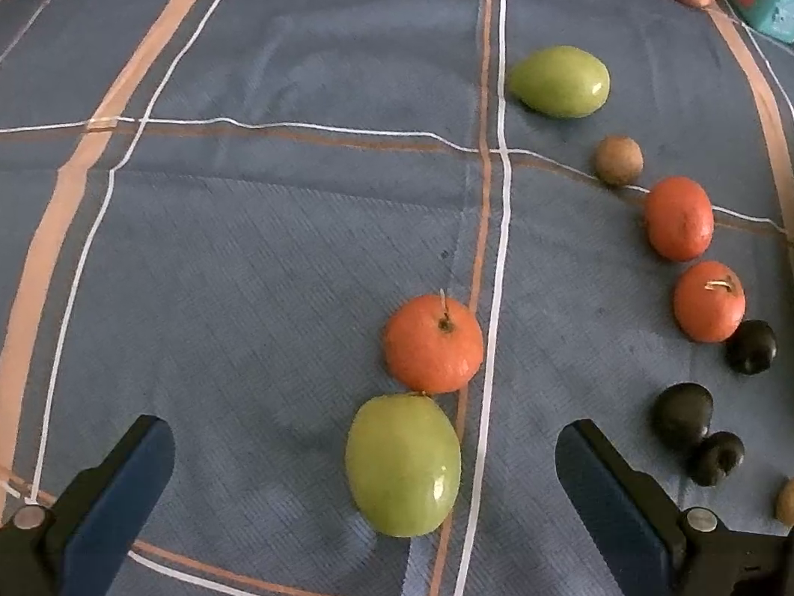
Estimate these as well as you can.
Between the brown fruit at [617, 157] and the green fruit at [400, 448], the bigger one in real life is the green fruit.
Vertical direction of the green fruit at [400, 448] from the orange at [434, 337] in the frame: down
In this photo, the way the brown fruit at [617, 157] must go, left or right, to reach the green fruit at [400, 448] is left.
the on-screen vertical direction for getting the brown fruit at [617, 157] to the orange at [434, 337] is down
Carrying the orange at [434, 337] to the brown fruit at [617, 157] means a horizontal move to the right in the frame.
